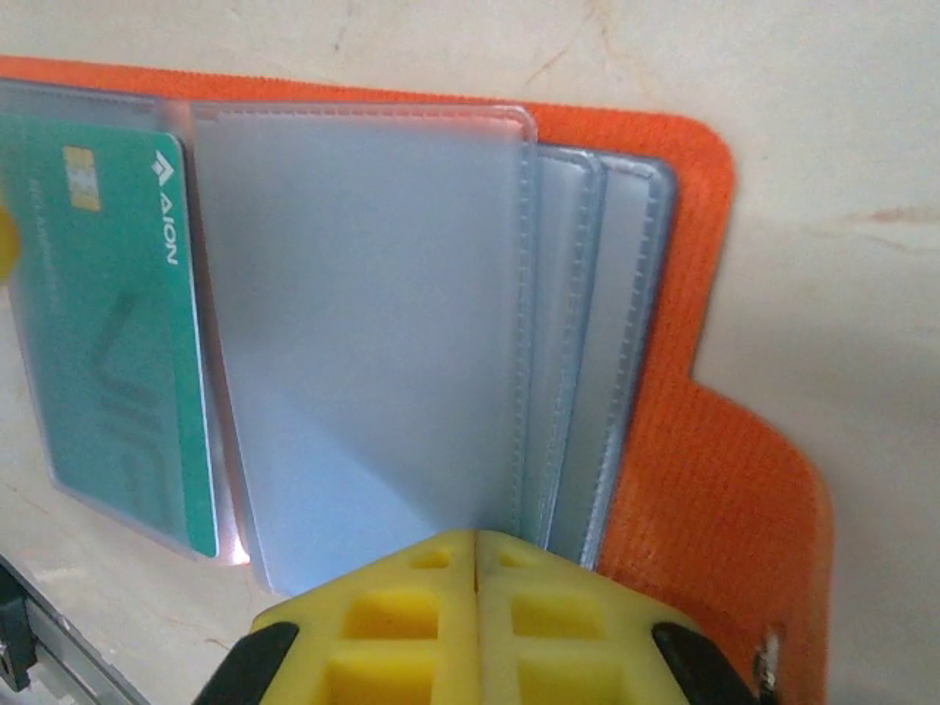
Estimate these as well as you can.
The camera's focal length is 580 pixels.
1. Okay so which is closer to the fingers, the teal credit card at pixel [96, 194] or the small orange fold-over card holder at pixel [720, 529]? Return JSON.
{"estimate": "small orange fold-over card holder"}
